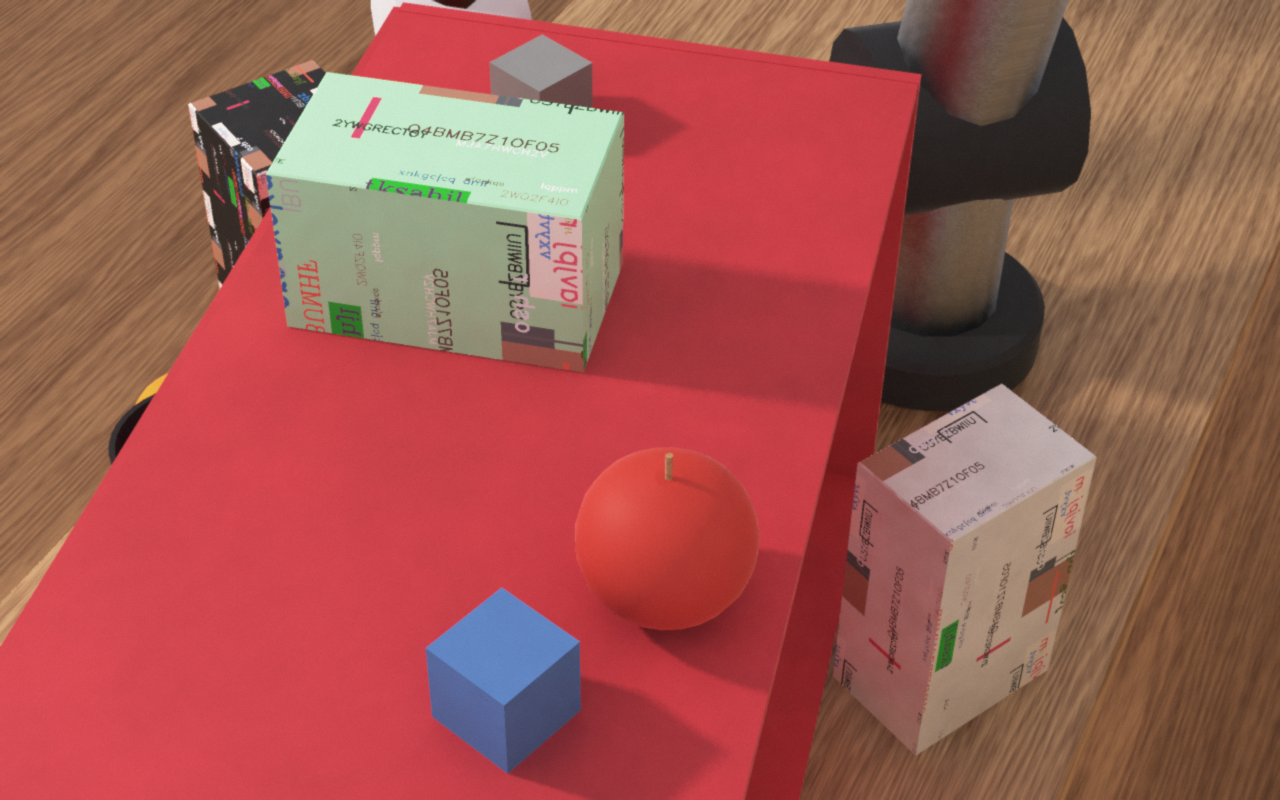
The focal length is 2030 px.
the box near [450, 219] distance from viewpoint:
746 millimetres
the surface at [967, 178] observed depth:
1062 millimetres
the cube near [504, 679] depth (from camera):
628 millimetres
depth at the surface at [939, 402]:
1148 millimetres
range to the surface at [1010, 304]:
1174 millimetres
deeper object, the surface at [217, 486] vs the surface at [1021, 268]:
the surface at [1021, 268]
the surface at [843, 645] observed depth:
992 millimetres
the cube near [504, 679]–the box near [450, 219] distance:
195 millimetres
